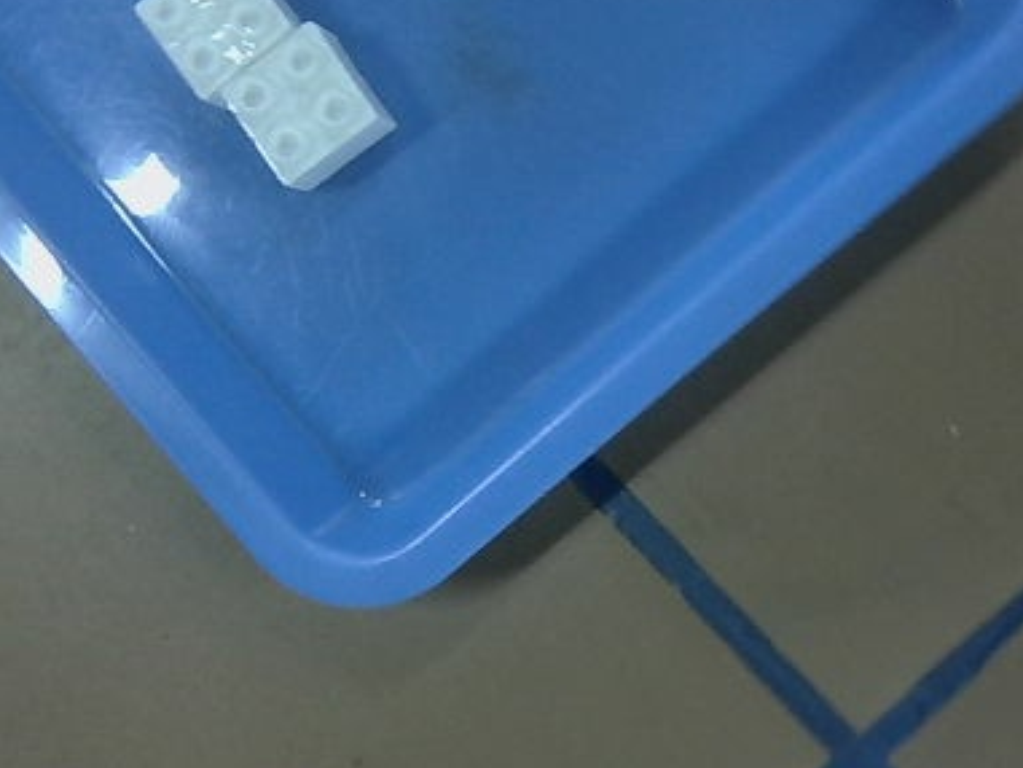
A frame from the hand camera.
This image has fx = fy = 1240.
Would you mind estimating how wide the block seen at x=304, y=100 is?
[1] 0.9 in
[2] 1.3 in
[2]

